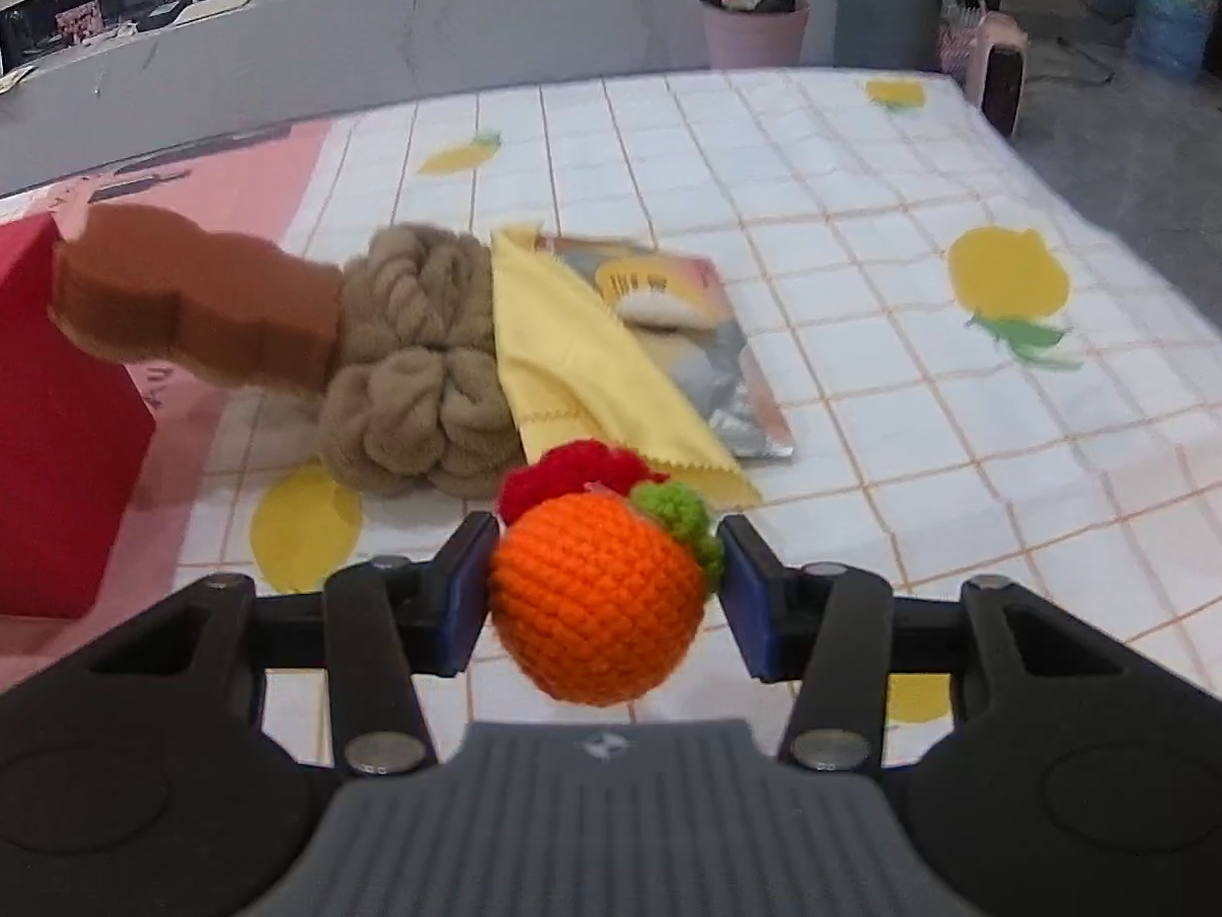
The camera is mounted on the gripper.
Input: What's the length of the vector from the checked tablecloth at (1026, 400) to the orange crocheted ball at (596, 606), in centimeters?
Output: About 26.7 centimeters.
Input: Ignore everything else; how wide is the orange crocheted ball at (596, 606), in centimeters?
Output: About 3.6 centimeters.
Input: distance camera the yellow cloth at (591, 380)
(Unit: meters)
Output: About 0.259 meters.
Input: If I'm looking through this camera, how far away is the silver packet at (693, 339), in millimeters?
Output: About 294 millimeters.
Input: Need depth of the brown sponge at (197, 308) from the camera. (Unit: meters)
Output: About 0.243 meters.
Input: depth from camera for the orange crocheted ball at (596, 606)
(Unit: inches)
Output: About 4.1 inches.
